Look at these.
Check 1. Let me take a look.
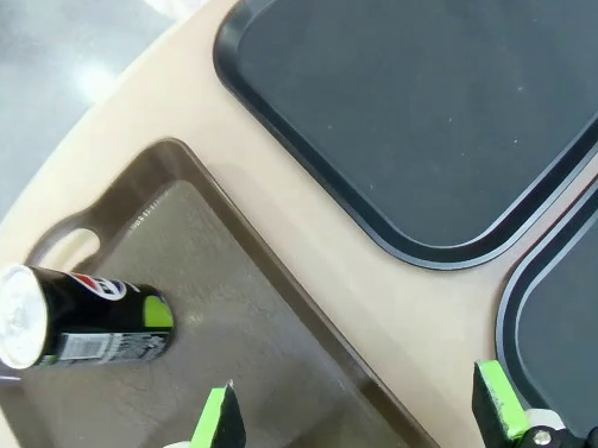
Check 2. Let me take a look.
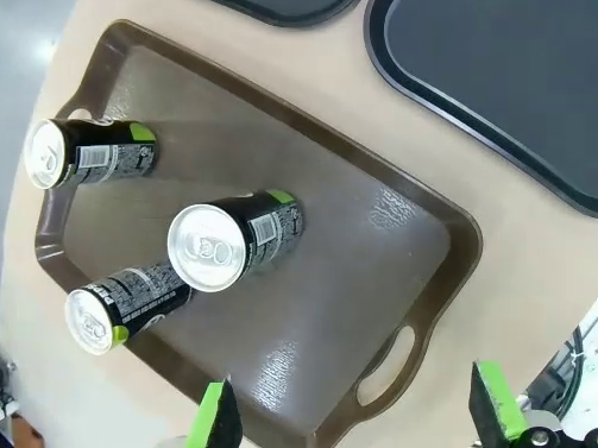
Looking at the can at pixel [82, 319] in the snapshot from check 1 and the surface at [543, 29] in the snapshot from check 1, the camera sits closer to the can at pixel [82, 319] in the snapshot from check 1.
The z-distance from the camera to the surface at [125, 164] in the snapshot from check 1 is 12.6 inches.
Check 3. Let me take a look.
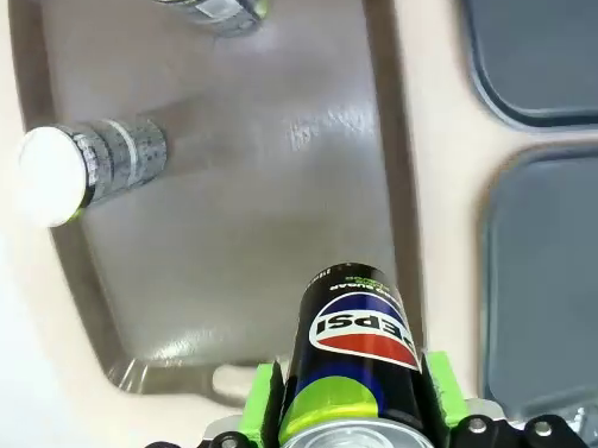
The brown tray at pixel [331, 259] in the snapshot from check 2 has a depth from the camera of 13.7 inches.
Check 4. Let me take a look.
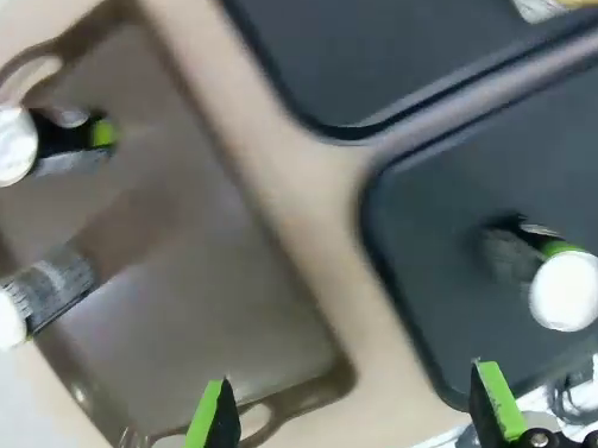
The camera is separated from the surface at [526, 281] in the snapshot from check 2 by 11.9 inches.
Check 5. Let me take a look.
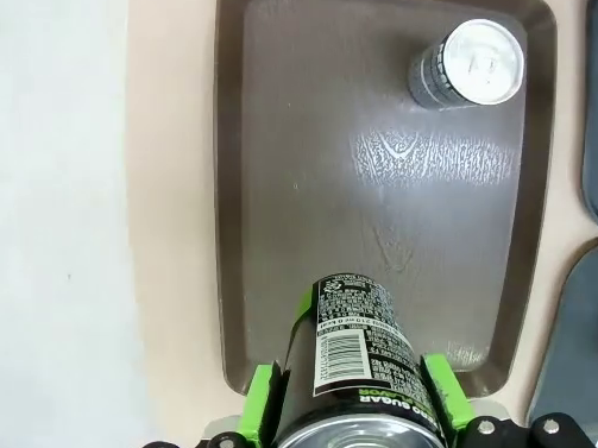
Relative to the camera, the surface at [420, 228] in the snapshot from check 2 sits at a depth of 12.7 inches.
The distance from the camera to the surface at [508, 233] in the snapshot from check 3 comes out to 12.2 inches.
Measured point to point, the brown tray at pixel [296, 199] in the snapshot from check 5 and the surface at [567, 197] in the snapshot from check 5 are 10.3 inches apart.
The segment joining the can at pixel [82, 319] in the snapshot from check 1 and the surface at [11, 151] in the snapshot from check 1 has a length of 59.3 inches.
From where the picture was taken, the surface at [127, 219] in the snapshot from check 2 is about 16.0 inches away.
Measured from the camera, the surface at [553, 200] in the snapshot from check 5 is 14.3 inches away.
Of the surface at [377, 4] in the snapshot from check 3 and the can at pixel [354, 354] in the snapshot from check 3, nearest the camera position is the can at pixel [354, 354] in the snapshot from check 3.
